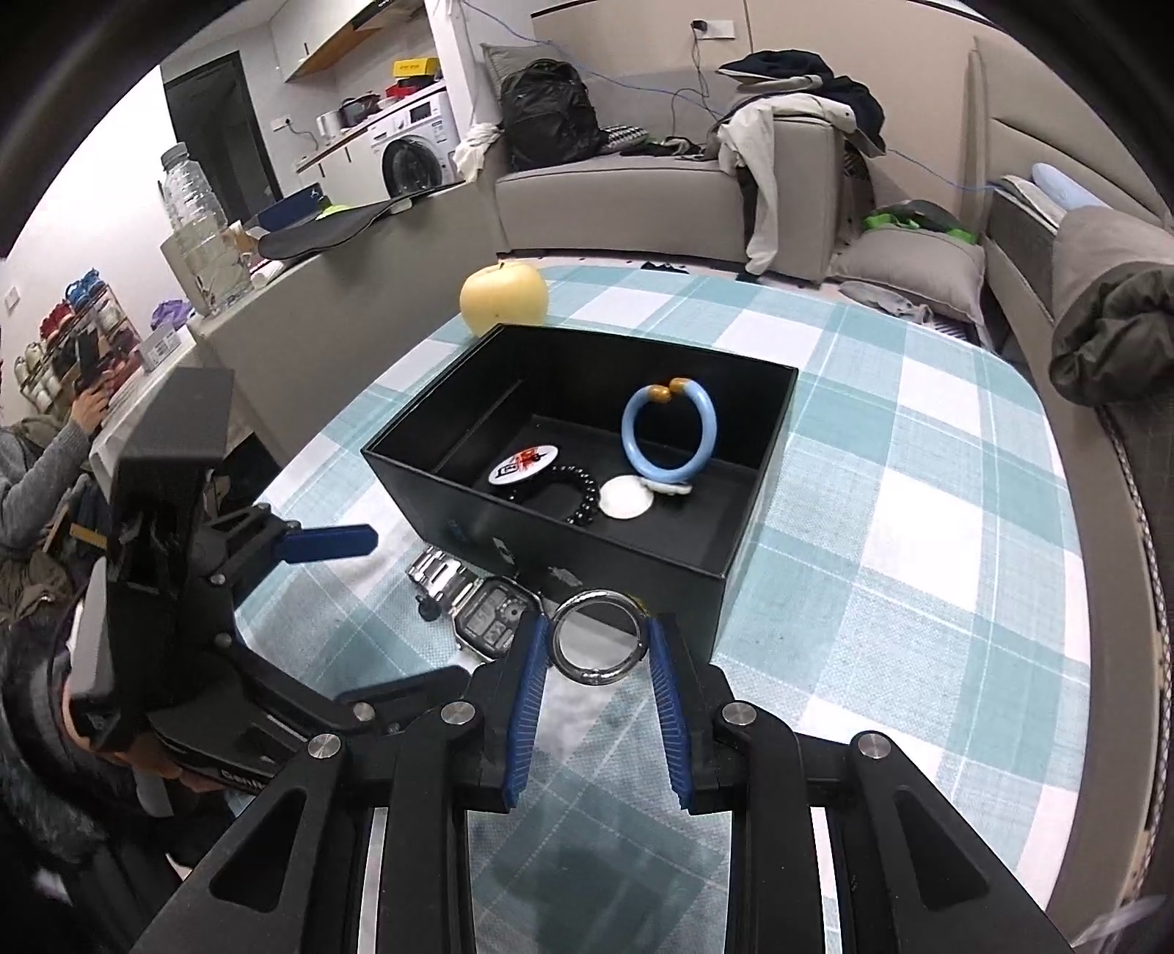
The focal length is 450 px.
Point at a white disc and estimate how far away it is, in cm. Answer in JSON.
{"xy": [625, 498], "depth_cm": 23.9}
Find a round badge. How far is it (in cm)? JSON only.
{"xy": [527, 461], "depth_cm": 25.1}
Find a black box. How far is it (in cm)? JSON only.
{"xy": [523, 389], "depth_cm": 28.0}
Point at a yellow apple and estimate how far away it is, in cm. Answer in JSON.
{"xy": [507, 293], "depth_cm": 32.4}
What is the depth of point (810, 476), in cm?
23.7
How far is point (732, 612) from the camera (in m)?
0.194
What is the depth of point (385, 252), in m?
0.382
